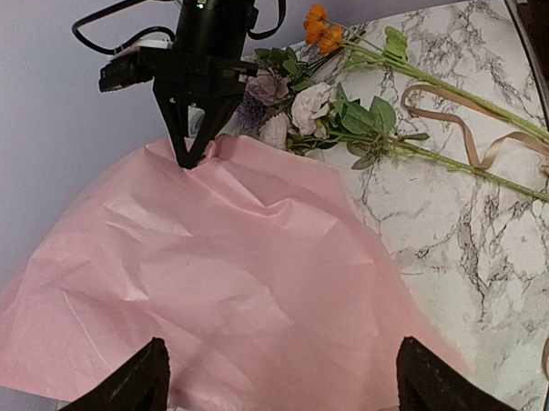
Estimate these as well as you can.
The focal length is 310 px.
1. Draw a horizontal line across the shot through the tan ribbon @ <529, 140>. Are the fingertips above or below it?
below
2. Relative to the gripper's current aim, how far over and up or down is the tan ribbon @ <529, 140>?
right: 9.9 in; up: 1.7 in
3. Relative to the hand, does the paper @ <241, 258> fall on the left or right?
left
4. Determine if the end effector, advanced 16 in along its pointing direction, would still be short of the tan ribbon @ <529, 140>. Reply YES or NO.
NO
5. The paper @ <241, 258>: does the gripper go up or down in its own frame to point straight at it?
down
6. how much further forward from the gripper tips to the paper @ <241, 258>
4.6 in
